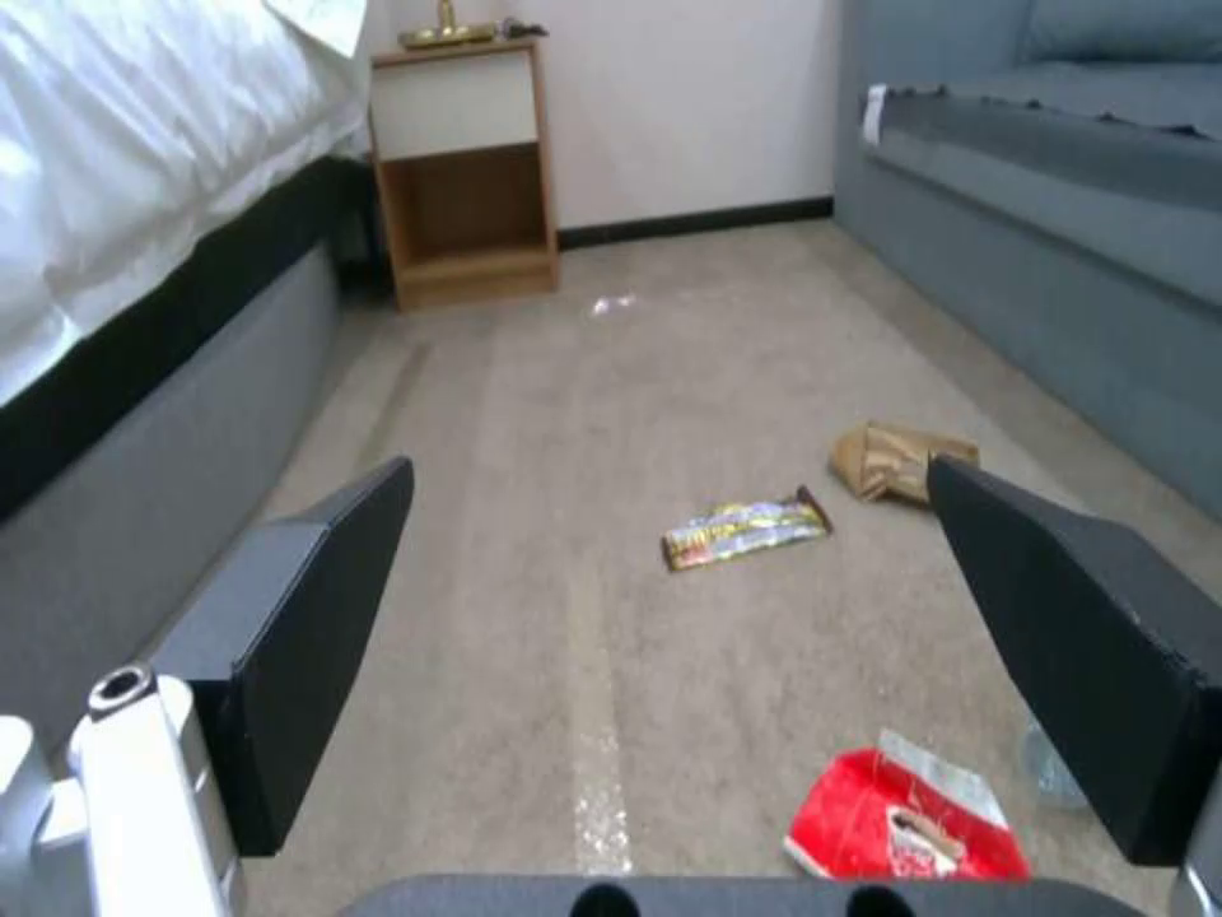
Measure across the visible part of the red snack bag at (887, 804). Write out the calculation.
True size ≈ 13.1 cm
Edges: (802, 804), (998, 806)
Size in the image = √((998 - 802)² + (806 - 804)²) = 196 px
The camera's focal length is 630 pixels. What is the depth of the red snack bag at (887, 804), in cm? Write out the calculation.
Depth = focal length · true size / size in the image = 630 · 13.1 / 196 = 42.1 cm
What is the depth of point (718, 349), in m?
1.21
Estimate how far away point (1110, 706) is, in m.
0.08
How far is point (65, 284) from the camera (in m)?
0.53
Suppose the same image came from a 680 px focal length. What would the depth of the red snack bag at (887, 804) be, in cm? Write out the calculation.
Depth = focal length · true size / size in the image = 680 · 13.1 / 196 = 45.4 cm
